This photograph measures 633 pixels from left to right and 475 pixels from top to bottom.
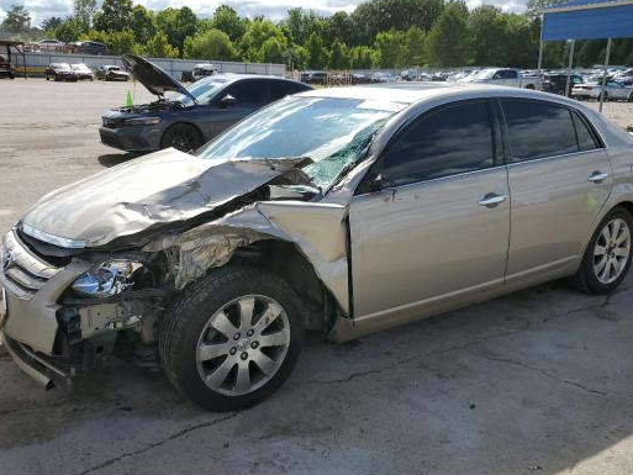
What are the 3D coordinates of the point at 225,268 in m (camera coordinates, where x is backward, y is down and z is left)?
(-3.30, 0.16, 0.46)

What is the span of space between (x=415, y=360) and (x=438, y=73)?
57155 millimetres

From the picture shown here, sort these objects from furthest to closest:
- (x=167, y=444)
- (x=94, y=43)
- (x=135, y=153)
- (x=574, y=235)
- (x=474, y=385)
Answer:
1. (x=94, y=43)
2. (x=135, y=153)
3. (x=574, y=235)
4. (x=474, y=385)
5. (x=167, y=444)

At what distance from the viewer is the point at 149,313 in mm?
3215

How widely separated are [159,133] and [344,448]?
27.4 feet

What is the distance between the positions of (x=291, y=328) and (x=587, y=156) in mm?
2703

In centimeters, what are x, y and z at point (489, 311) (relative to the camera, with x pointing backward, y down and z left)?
(-483, 55, -129)

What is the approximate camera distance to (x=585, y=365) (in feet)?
13.1

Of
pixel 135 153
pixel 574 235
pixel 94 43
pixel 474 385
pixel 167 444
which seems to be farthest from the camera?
pixel 94 43

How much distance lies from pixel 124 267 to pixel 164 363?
20.1 inches

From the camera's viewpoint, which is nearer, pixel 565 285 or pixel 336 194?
pixel 336 194

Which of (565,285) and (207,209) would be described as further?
(565,285)

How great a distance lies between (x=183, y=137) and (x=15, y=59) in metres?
51.6

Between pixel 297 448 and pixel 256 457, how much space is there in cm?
21

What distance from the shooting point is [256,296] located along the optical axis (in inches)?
130

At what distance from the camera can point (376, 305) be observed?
146 inches

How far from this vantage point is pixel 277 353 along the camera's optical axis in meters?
3.49

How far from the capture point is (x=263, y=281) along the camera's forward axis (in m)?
3.29

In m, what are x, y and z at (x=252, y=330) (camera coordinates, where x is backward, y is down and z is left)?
(-3.35, 0.47, 0.33)

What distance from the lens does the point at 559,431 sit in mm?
3278

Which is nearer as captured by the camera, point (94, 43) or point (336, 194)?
point (336, 194)

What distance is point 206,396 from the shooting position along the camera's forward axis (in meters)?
3.29

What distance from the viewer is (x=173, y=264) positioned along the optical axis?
10.6 ft
